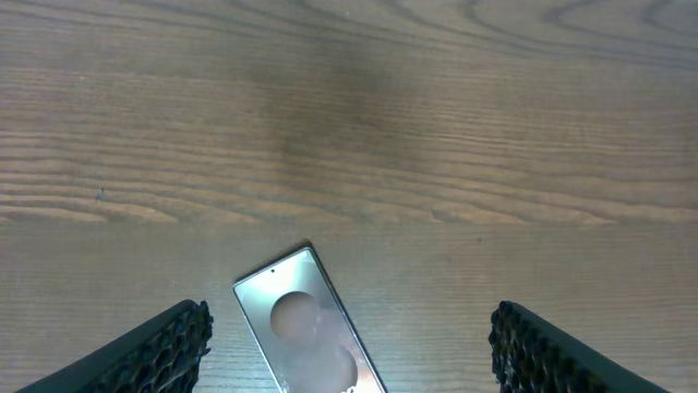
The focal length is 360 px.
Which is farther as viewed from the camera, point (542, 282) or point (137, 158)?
point (542, 282)

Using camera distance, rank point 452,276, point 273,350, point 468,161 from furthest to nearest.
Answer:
point 468,161 > point 452,276 > point 273,350

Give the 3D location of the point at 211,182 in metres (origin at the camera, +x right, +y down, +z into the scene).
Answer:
(-0.130, -0.013, 0.327)

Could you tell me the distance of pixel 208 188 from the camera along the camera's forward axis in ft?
1.069

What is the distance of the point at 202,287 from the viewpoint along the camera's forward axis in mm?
310

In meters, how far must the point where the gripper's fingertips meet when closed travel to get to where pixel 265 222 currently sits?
0.246

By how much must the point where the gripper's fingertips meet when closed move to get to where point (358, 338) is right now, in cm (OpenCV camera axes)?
(0.7, 9.4, 22.4)

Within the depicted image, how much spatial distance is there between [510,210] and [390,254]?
0.136 metres

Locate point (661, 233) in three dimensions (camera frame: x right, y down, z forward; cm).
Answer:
(34.0, 4.0, 38.5)

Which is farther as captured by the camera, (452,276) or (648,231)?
(648,231)

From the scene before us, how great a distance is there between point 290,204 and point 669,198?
0.418 metres

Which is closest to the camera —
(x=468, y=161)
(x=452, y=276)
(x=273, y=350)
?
(x=273, y=350)

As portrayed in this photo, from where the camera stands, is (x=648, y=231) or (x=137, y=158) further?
(x=648, y=231)

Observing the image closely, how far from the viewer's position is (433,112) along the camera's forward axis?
1.221 feet

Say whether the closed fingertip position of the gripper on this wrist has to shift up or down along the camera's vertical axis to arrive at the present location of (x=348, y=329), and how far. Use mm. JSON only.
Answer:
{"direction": "down", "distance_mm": 86}

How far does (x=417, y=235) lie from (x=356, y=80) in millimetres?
170

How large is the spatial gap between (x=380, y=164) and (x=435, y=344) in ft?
0.586

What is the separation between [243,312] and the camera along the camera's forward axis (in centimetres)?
30.8

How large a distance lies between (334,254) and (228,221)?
0.102 m

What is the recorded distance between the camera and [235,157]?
0.334m

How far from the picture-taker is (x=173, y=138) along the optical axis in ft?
1.082

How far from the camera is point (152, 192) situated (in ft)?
1.045

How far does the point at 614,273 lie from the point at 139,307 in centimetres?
46.2

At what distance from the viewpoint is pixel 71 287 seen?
0.296 meters

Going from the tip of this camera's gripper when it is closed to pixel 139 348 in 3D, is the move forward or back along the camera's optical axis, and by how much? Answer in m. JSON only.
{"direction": "back", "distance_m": 0.025}

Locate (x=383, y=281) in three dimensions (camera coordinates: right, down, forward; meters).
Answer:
(0.029, 0.079, 0.333)

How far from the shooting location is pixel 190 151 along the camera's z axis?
33.0 centimetres
